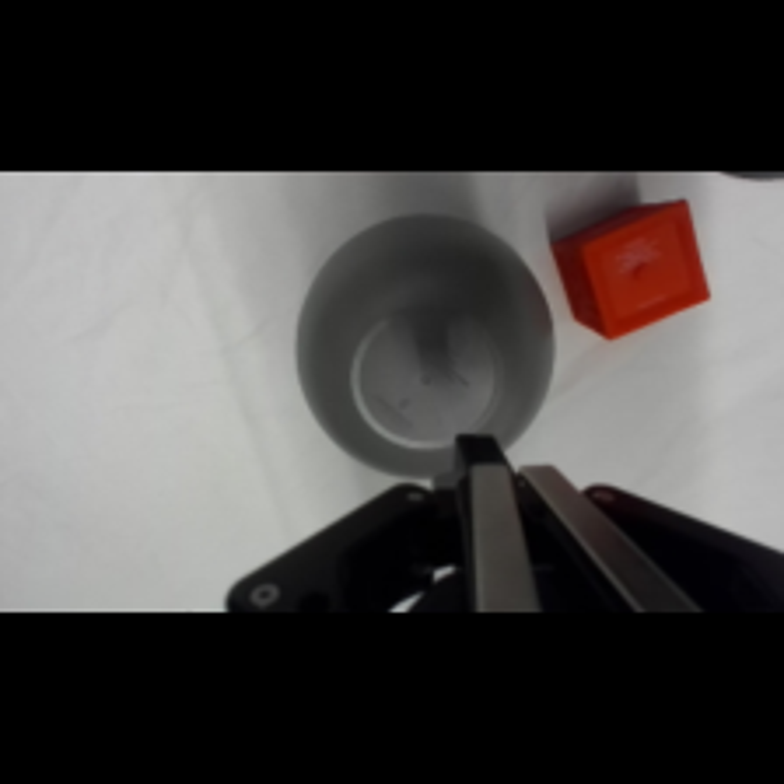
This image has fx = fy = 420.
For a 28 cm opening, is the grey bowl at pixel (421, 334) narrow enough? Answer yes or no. yes
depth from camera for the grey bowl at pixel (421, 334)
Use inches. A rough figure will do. ~9 in
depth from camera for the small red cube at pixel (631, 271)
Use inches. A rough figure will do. ~9 in
